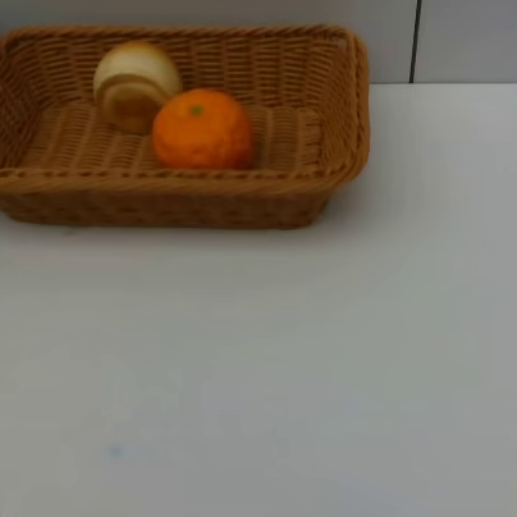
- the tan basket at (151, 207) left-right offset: left: 7.8 cm
